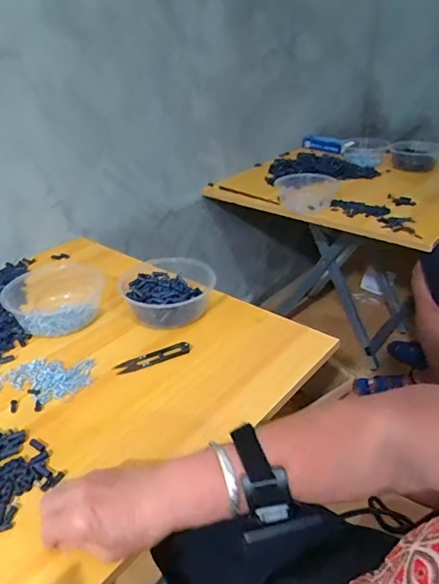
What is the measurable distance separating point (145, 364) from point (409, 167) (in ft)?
2.717

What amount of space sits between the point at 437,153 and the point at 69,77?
2.675 feet

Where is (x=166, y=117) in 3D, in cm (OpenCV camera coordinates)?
(-11.3, -36.9, 98.4)

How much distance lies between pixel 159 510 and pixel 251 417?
181 millimetres

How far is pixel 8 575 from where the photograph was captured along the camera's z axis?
14.90 inches

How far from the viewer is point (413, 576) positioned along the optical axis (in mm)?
222

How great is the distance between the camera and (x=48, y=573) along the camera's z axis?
1.233ft

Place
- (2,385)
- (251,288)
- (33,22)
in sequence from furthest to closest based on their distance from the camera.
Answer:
1. (251,288)
2. (33,22)
3. (2,385)

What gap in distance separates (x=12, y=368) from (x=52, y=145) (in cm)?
42.5

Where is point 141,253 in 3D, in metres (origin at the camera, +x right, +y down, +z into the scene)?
(-0.197, -0.098, 1.172)

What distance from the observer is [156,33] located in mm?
856

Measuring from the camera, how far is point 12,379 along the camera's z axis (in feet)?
1.858

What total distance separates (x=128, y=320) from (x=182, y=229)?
61.0 centimetres

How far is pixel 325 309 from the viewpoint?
4.760 ft

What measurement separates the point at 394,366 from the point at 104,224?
78.5 cm

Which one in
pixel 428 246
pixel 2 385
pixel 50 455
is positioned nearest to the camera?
pixel 50 455

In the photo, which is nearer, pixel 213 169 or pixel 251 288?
pixel 213 169

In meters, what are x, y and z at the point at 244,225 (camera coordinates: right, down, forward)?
(0.072, -0.188, 1.327)

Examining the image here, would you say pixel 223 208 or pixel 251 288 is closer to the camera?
pixel 223 208

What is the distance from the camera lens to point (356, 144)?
1.132 m

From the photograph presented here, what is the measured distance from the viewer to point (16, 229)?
2.740ft

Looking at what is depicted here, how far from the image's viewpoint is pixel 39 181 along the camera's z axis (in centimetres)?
81.6

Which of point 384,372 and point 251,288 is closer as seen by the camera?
point 384,372
